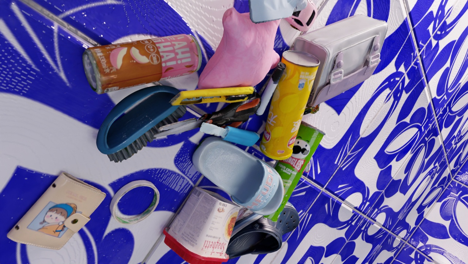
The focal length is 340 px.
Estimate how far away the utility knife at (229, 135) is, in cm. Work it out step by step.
Opposite edges: (199, 127), (257, 140)
Real size across the line of sight ≈ 10.7 cm
Size in pixels = √((257 − 199)² + (140 − 127)²) = 59 px
Depth = focal length × real size / size in pixels = 340 × 10.7 / 59 = 61.7 cm
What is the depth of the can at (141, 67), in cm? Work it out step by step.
Opposite edges: (85, 73), (200, 49)
Real size across the line of sight ≈ 15.8 cm
Size in pixels = √((200 − 85)² + (73 − 49)²) = 117 px
Depth = focal length × real size / size in pixels = 340 × 15.8 / 117 = 45.9 cm
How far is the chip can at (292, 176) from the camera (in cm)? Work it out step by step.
Opposite edges: (314, 127), (264, 217)
Real size across the line of sight ≈ 23.7 cm
Size in pixels = √((314 − 264)² + (217 − 127)²) = 103 px
Depth = focal length × real size / size in pixels = 340 × 23.7 / 103 = 78.2 cm
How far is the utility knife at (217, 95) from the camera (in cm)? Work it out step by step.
Opposite edges: (173, 97), (255, 93)
Real size across the line of sight ≈ 12.6 cm
Size in pixels = √((255 − 173)² + (97 − 93)²) = 82 px
Depth = focal length × real size / size in pixels = 340 × 12.6 / 82 = 52.2 cm
